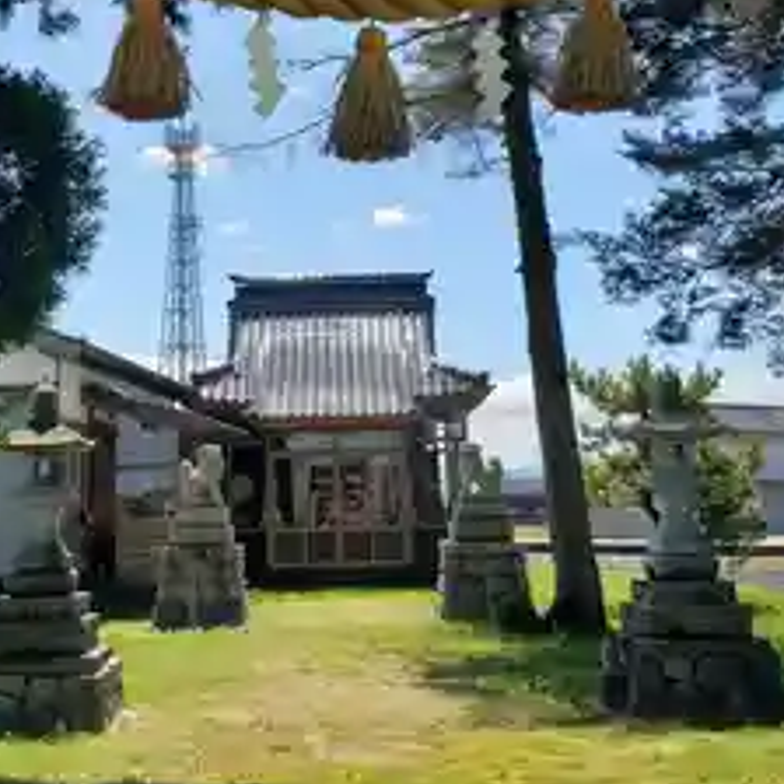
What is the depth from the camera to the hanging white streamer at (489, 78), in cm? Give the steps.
Opposite edges: (486, 21), (496, 125)
Real size across the line of sight ≈ 24.7 cm
Apparent size = √((496 - 486)² + (125 - 21)²) = 104 px
Focal length ≈ 1310 px
Distance from the camera = focal length × real size / apparent size = 1310 × 24.7 / 104 = 311.1 cm
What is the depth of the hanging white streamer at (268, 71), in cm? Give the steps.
Opposite edges: (254, 16), (272, 114)
Real size across the line of sight ≈ 21.4 cm
Apparent size = √((272 - 254)² + (114 - 16)²) = 100 px
Distance from the camera = focal length × real size / apparent size = 1310 × 21.4 / 100 = 280.3 cm
